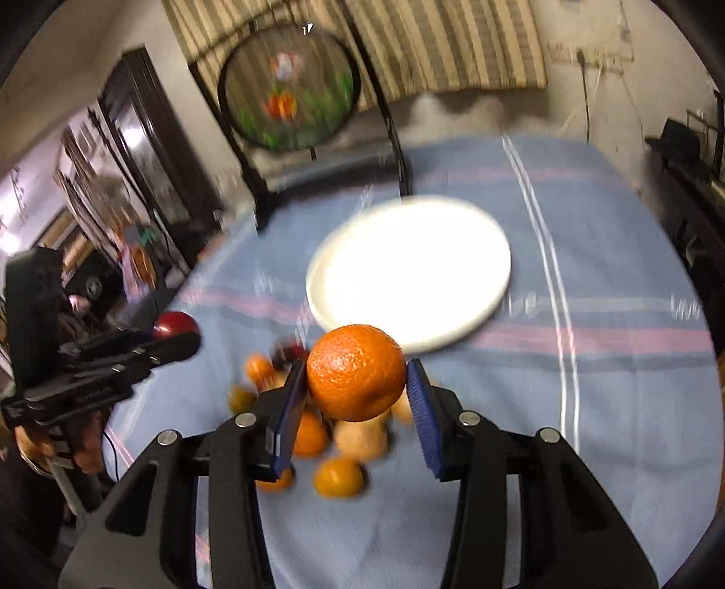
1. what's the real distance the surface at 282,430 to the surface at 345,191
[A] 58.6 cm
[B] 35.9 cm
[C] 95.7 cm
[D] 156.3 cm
A
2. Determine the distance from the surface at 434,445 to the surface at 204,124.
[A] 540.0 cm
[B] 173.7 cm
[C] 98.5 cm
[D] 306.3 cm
B
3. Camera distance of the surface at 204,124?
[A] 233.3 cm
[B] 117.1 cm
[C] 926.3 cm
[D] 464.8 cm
B
